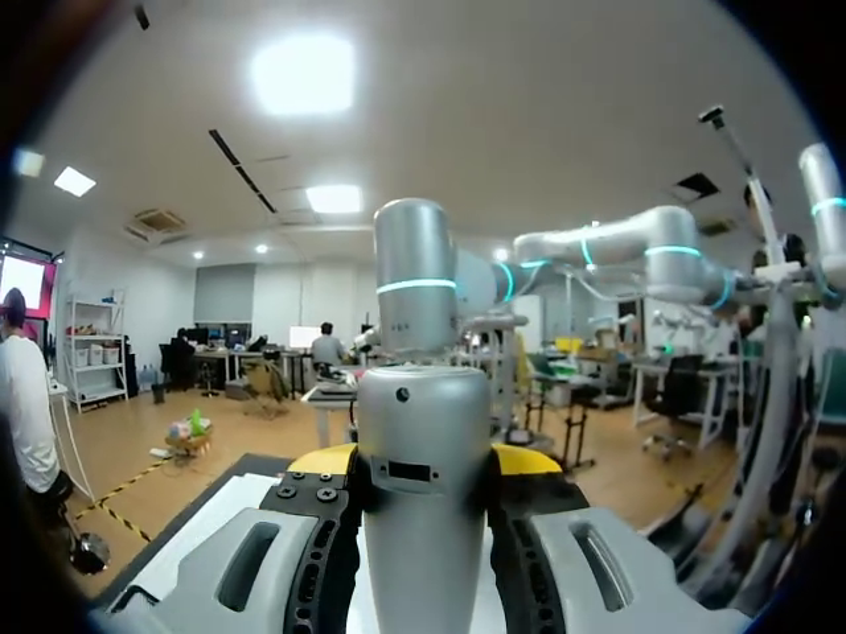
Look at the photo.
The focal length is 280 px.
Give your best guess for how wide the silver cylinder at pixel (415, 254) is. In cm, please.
About 9.4 centimeters across.
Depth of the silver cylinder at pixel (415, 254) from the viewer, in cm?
32.1 centimeters from the camera.
